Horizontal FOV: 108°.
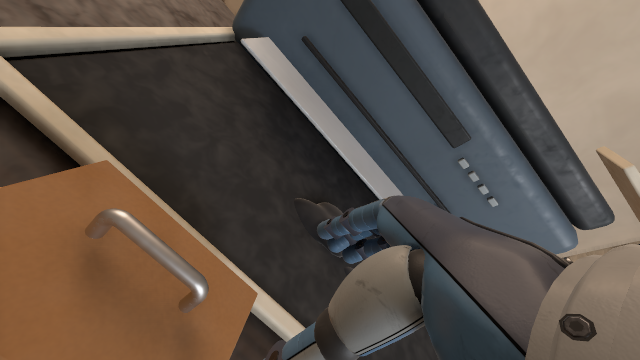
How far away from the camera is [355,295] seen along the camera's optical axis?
0.08 metres

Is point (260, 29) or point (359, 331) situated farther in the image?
point (260, 29)

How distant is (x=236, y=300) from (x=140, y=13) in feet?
2.15

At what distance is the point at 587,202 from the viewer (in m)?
0.63

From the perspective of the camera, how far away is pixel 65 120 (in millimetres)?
315

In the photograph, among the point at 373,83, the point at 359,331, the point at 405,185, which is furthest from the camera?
the point at 405,185

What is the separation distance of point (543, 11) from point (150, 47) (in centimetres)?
233.7

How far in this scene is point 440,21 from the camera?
549mm

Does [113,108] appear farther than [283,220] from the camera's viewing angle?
No

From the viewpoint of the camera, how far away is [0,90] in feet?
0.96

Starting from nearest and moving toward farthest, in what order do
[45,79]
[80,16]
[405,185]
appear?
[45,79] < [80,16] < [405,185]

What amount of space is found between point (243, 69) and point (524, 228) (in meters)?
0.93

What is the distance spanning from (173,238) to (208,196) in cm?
15.4

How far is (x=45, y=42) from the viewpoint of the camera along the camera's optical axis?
1.137 ft

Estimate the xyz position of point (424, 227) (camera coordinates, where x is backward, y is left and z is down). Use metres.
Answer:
(-0.082, -0.036, 0.016)

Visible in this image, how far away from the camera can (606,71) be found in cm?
164.9

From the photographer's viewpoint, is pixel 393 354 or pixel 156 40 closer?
pixel 156 40

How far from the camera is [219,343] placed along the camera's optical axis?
235mm

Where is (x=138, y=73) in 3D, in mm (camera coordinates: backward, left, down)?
(-437, 335, -196)

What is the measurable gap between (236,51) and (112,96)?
0.39 meters

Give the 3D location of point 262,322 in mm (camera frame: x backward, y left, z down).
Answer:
(-395, 96, 238)

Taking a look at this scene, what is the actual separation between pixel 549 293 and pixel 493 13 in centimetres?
236.7

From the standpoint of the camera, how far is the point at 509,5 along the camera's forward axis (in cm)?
164.3
